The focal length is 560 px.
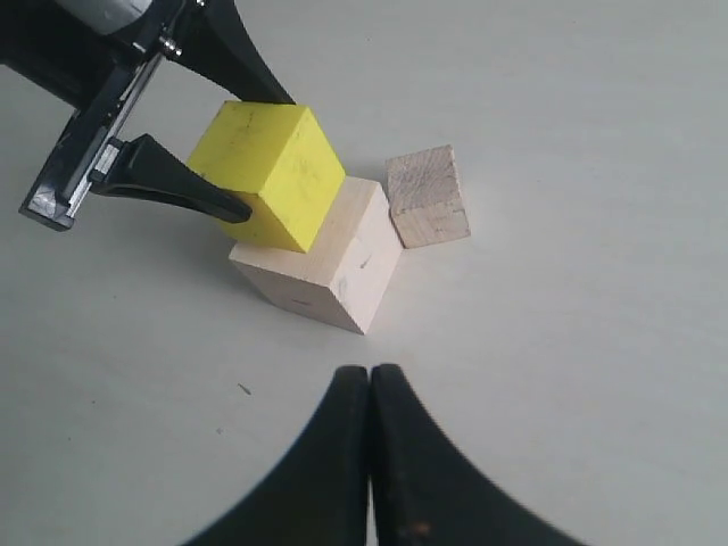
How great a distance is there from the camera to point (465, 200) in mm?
437

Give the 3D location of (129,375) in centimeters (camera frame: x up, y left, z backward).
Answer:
(-10.0, 18.5, -45.0)

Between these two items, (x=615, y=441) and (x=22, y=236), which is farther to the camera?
(x=22, y=236)

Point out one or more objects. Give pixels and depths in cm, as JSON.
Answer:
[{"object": "yellow cube", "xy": [279, 171], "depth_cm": 29.3}]

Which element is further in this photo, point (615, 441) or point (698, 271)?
point (698, 271)

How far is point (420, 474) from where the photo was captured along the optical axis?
76mm

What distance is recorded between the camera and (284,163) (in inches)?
11.65

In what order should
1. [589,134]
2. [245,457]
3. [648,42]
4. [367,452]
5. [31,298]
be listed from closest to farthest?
1. [367,452]
2. [245,457]
3. [589,134]
4. [648,42]
5. [31,298]

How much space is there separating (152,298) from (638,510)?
386mm

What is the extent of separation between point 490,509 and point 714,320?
0.335m

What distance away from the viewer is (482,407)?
35.4 cm

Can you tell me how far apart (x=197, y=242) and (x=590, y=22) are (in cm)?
39.6

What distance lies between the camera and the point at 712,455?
0.999 feet

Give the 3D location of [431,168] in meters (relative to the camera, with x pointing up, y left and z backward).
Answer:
(0.058, -0.050, -0.399)

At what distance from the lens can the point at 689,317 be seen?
0.344 metres

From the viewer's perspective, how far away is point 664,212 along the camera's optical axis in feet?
1.258

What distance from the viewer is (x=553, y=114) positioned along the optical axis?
17.86 inches

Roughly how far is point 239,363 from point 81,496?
14.5 centimetres
